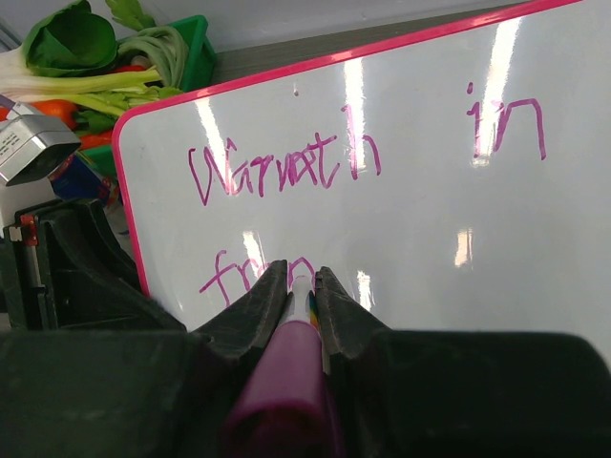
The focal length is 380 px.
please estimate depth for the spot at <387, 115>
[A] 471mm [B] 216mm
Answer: [B]
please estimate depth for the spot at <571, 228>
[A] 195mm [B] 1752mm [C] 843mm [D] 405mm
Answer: [A]
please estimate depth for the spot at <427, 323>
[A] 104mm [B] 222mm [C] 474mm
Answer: [B]
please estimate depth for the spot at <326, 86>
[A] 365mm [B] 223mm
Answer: [B]
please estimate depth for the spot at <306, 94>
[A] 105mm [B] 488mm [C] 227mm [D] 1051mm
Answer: [C]
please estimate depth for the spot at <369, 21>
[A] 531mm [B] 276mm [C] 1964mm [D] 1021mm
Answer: [A]
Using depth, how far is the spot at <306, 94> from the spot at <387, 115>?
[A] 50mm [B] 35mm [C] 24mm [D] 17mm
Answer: [A]
